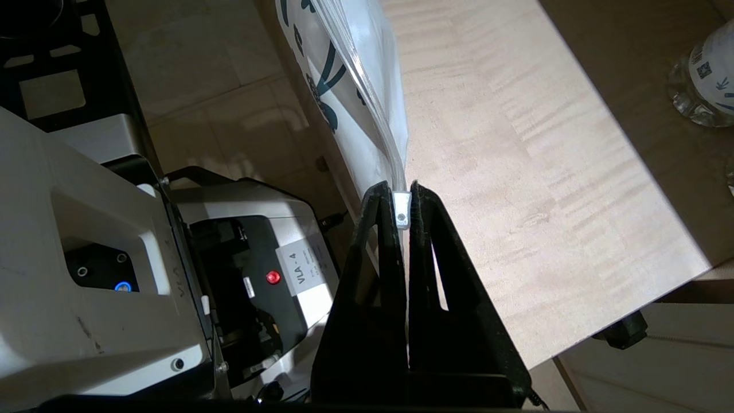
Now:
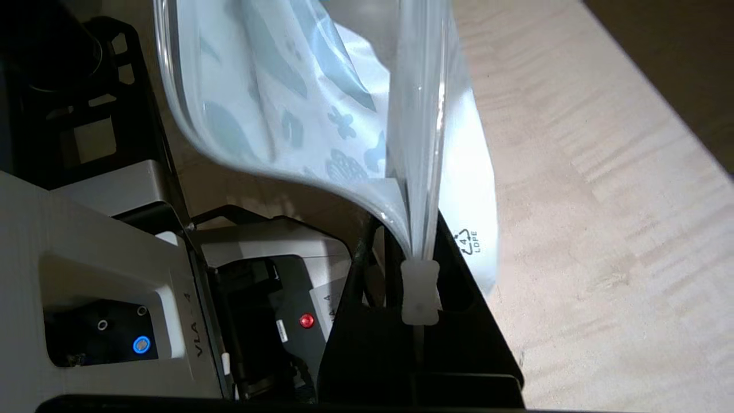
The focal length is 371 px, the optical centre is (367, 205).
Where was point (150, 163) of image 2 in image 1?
[123, 117]
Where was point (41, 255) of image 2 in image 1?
[51, 190]
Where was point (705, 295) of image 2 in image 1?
[602, 230]
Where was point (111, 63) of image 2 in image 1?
[73, 12]
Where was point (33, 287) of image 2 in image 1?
[50, 216]
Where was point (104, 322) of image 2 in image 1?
[84, 269]
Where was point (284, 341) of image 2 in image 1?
[251, 296]
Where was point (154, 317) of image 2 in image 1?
[136, 262]
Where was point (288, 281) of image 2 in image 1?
[254, 241]
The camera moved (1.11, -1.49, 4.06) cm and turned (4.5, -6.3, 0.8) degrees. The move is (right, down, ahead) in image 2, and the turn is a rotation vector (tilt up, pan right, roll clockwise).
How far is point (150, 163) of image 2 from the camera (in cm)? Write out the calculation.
In image 1: (123, 117)
Lens distortion: small
Corrected for the turn = (123, 117) rotated by (-4.5, 6.3, -0.8) degrees = (180, 155)
Disparity in x = 180 - 150 = 30 px
Pixels from centre = 180 - 367 = -187 px
Depth = (focal length * move right - pixels from centre * move ahead) / disparity = (371 * 1.11 - (-187) * 4.06) / 30 = (411.81 - (-759.22)) / 30 = 1171.03 / 30 = 39.0 cm
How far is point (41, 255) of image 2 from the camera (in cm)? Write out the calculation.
In image 1: (51, 190)
Lens distortion: small
Corrected for the turn = (51, 190) rotated by (-4.5, 6.3, -0.8) degrees = (116, 223)
Disparity in x = 116 - 41 = 75 px
Pixels from centre = 116 - 367 = -251 px
Depth = (focal length * move right - pixels from centre * move ahead) / disparity = (371 * 1.11 - (-251) * 4.06) / 75 = (411.81 - (-1019.06)) / 75 = 1430.87 / 75 = 19.1 cm
